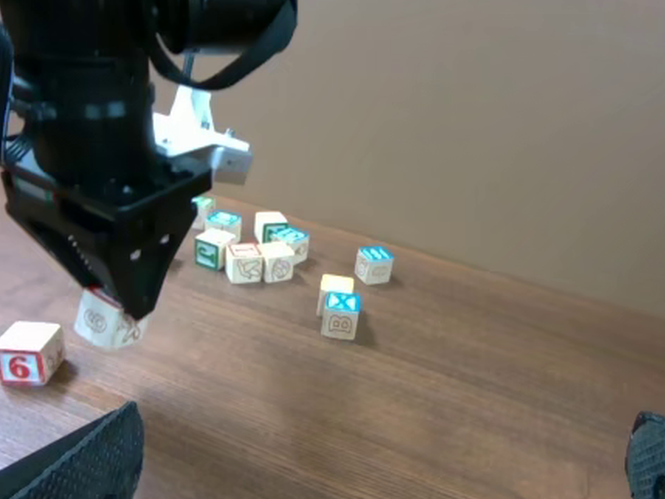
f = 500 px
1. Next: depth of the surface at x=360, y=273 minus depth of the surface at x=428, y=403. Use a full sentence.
Compared with the surface at x=428, y=403, the surface at x=360, y=273 is farther from the lens by 17.1 cm.
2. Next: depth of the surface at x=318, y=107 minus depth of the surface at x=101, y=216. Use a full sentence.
Compared with the surface at x=101, y=216, the surface at x=318, y=107 is farther from the lens by 37.8 cm.
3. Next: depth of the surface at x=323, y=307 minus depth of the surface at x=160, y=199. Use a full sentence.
Compared with the surface at x=160, y=199, the surface at x=323, y=307 is farther from the lens by 21.0 cm.
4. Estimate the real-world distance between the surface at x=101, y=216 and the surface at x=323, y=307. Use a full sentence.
The actual distance between the surface at x=101, y=216 and the surface at x=323, y=307 is close to 24.7 cm.
